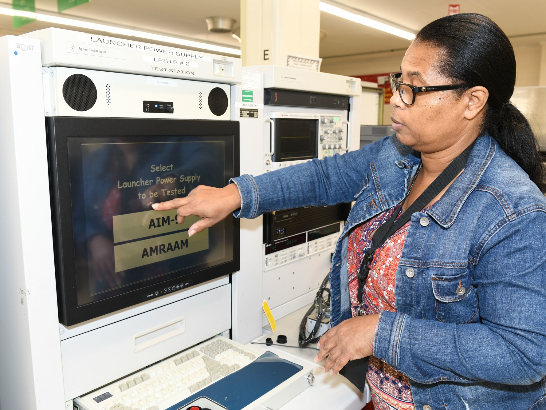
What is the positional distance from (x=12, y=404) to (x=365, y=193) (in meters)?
1.08

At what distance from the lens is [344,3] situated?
668 centimetres

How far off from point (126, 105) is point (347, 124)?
1115 mm

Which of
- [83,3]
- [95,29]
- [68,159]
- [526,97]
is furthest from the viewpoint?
[95,29]

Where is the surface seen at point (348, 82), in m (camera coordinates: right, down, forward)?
(0.33, -0.53, 1.86)

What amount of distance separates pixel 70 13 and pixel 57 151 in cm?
785

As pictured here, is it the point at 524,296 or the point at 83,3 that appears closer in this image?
the point at 524,296

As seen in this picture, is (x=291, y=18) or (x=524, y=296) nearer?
(x=524, y=296)

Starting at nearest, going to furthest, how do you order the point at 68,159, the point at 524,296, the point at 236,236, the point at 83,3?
the point at 524,296 < the point at 68,159 < the point at 236,236 < the point at 83,3

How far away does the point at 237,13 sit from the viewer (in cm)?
749

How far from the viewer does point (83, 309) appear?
1.04 m

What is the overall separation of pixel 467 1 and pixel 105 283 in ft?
23.2

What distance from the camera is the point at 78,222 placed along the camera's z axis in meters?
1.03

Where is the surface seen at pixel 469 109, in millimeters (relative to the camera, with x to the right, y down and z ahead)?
(430, -210, 931)

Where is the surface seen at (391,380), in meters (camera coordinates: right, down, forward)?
(0.31, 0.46, 1.12)

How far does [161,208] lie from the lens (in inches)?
42.5

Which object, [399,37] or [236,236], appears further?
[399,37]

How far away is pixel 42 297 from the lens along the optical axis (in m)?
0.98

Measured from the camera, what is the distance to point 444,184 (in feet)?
3.30

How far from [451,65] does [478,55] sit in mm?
52

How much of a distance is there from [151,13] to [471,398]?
793 centimetres

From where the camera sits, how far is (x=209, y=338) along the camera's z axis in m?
1.44

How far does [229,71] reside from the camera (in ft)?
4.25
